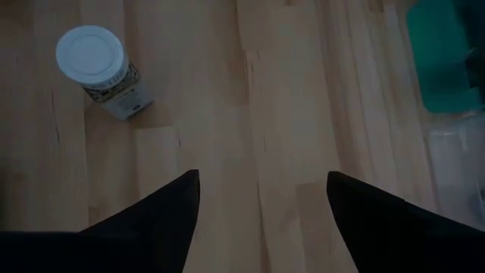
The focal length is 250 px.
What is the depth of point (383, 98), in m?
0.353
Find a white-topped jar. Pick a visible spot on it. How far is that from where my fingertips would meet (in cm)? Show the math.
Where the fingertips would meet: at (267, 179), depth ~ 10.9 cm
White-topped jar: at (93, 61), depth ~ 17.3 cm
Forward = object depth - fingertip depth = 17.3 - 10.9 = 6.4 cm
Right of the fingertips ~ -11.7 cm
Down from the fingertips ~ -7.2 cm
Distance = sqrt(forward**2 + right**2 + down**2) = sqrt(6.4**2 + (-11.7)**2 + (-7.2)**2) = 15.2 cm
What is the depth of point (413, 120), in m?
0.359
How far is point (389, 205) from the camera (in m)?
0.072
